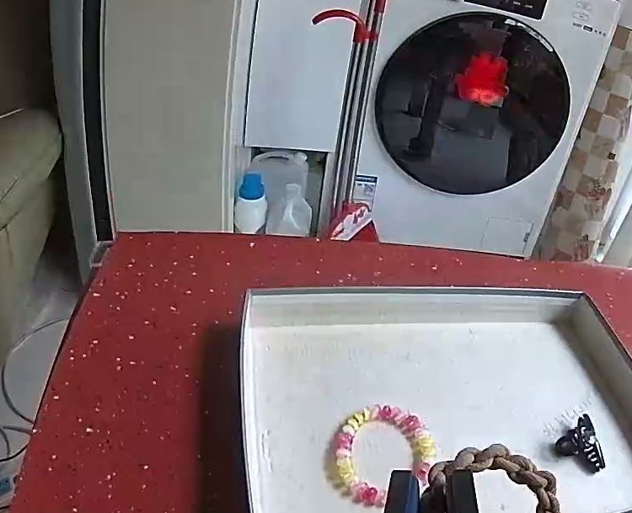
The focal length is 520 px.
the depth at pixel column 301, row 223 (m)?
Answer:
1.24 m
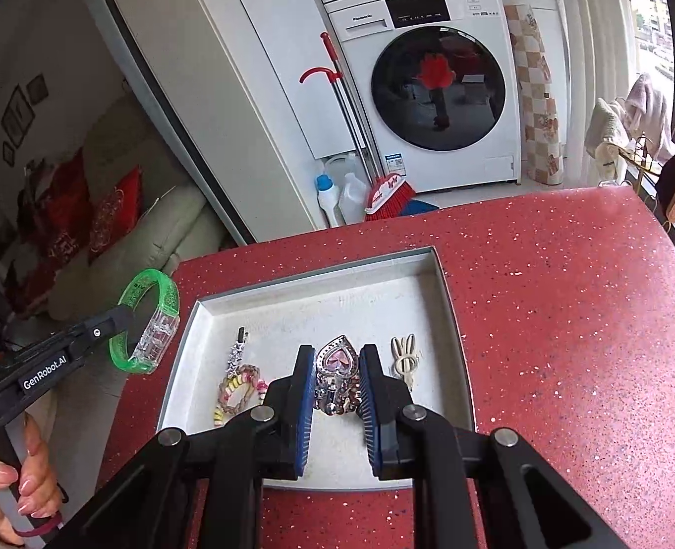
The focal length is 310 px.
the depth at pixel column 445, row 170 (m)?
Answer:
1.15 m
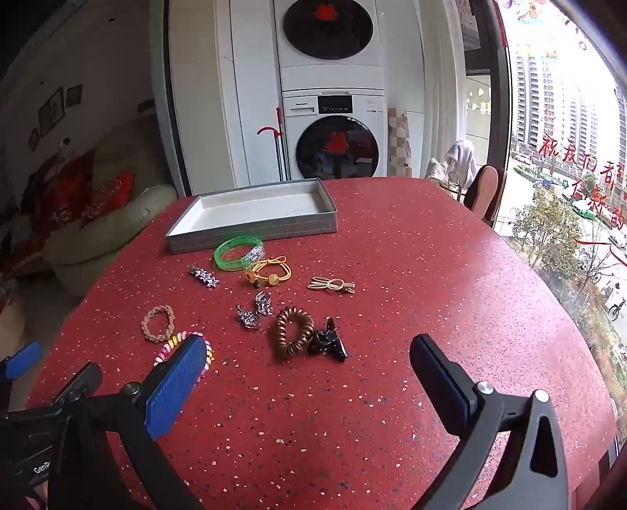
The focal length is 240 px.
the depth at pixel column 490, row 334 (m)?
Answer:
0.19 m
